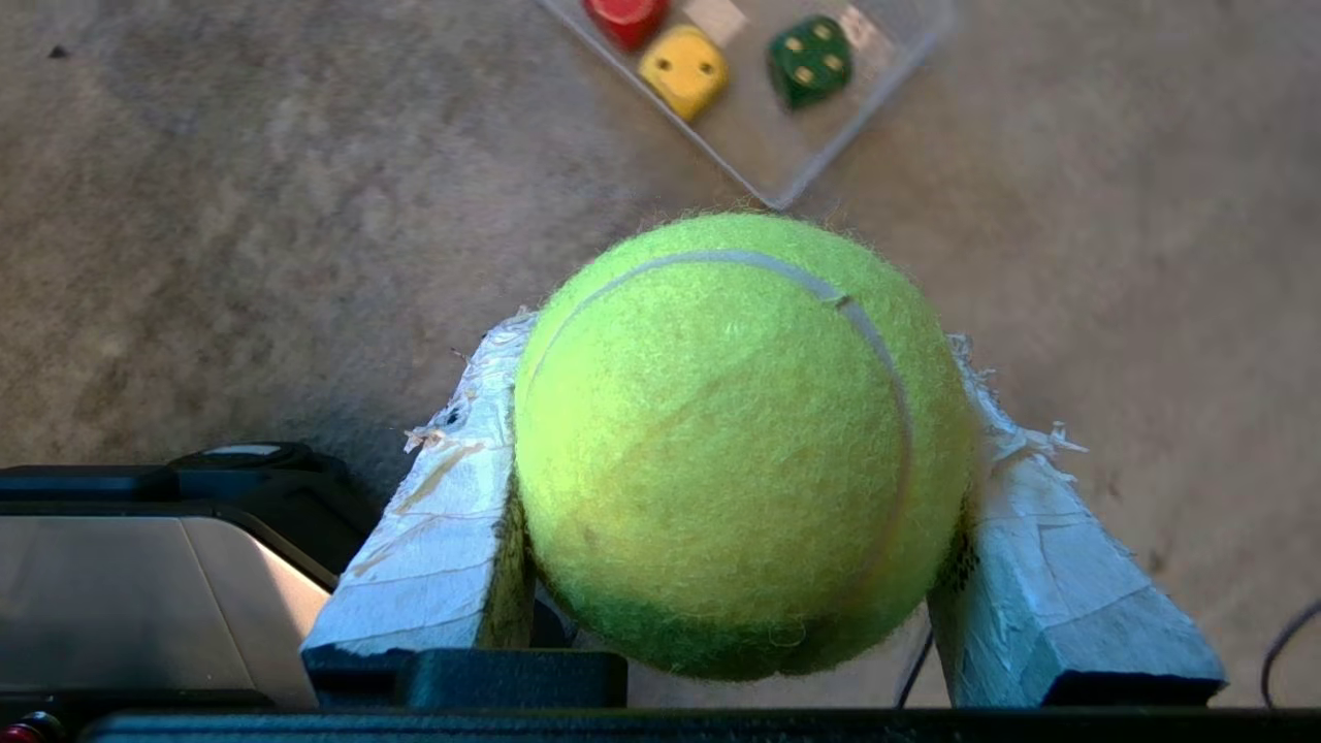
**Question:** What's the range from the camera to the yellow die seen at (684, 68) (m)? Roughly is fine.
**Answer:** 0.47 m.

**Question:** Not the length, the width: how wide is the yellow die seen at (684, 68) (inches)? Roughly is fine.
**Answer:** 2 in.

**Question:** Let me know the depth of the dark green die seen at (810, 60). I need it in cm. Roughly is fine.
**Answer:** 46 cm.

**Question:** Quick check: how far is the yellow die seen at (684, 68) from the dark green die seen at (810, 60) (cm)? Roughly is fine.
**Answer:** 9 cm.

